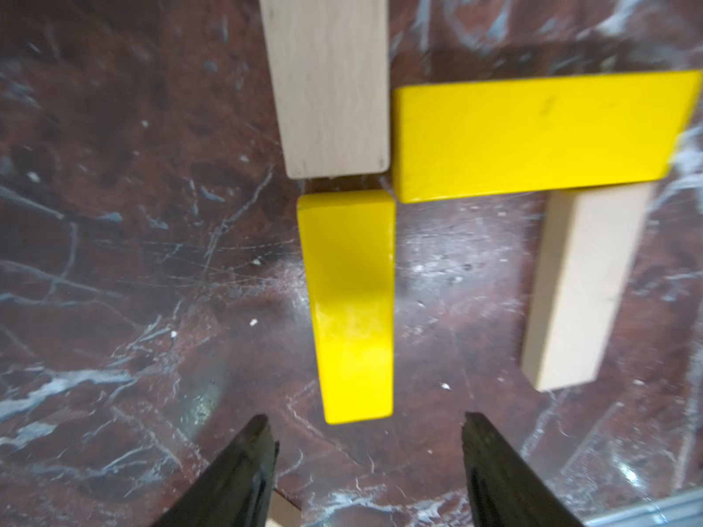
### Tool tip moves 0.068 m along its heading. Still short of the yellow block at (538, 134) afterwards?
Nope

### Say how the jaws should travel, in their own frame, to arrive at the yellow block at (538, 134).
The fingertips will meet the yellow block at (538, 134) after a gripper-frame move of 5.0 cm to the right, 8.0 cm up and 3.1 cm forward.

